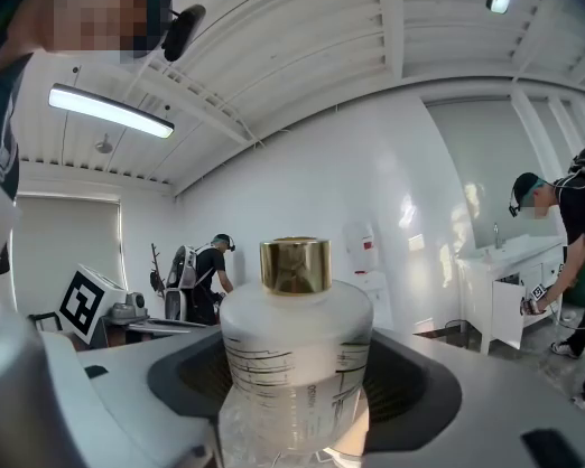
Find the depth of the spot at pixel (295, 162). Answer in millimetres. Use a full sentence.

The spot at pixel (295, 162) sits 1905 millimetres from the camera.

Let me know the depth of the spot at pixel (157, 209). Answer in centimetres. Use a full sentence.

Seen from the camera, the spot at pixel (157, 209) lies at a depth of 247.9 centimetres.

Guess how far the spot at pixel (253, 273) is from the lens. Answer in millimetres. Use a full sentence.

Along the camera's viewing axis, the spot at pixel (253, 273) is 2094 millimetres out.

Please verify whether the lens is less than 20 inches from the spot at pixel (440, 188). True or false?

False

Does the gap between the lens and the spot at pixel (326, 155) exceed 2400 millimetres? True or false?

False

